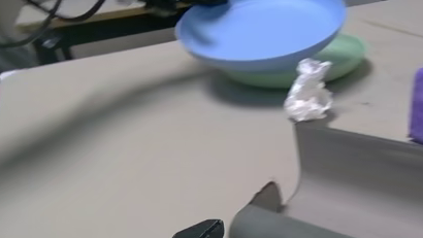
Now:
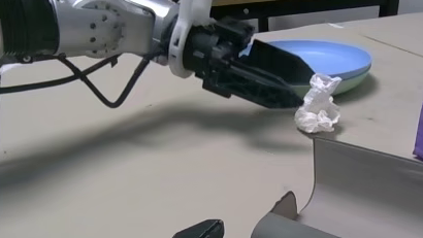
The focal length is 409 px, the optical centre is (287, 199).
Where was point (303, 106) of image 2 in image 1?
[292, 94]
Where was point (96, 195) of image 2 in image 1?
[79, 195]
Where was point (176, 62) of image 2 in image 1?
moved
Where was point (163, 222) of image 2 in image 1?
[144, 219]
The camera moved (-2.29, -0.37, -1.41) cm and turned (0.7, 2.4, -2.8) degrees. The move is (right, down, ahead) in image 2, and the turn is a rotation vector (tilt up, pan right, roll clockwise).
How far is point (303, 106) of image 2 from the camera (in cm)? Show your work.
In image 1: (292, 94)
Lens distortion: small
With the camera's turn undone = (292, 94) rotated by (-0.7, -2.4, 2.8) degrees = (280, 99)
Parallax in x = 280 - 303 = -23 px
Pixels from centre = 280 - 287 = -7 px
Depth = (focal length * move right - pixels from centre * move ahead) / parallax = (409 * (-2.29) - (-7) * (-1.41)) / (-23) = (-936.61 - 9.87) / (-23) = -946.48 / (-23) = 41.2 cm
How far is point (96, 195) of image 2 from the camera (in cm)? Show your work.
In image 1: (79, 195)
Lens distortion: small
With the camera's turn undone = (79, 195) rotated by (-0.7, -2.4, 2.8) degrees = (57, 189)
Parallax in x = 57 - 96 = -39 px
Pixels from centre = 57 - 287 = -230 px
Depth = (focal length * move right - pixels from centre * move ahead) / parallax = (409 * (-2.29) - (-230) * (-1.41)) / (-39) = (-936.61 - 324.3) / (-39) = -1260.91 / (-39) = 32.3 cm
